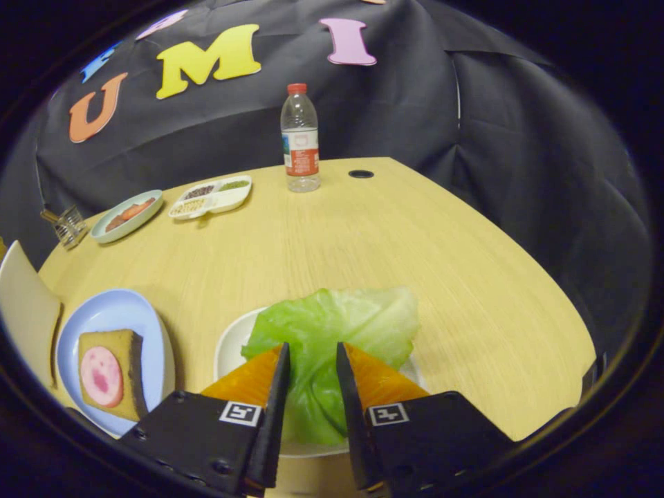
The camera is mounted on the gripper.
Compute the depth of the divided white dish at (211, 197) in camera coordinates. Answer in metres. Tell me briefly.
Its depth is about 0.375m.
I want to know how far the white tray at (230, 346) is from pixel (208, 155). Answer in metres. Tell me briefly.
About 0.681m, straight-line.
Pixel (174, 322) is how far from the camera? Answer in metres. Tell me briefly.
The depth is 0.170m.
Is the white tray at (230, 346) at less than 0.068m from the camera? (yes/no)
no
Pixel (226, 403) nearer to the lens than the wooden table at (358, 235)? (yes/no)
yes
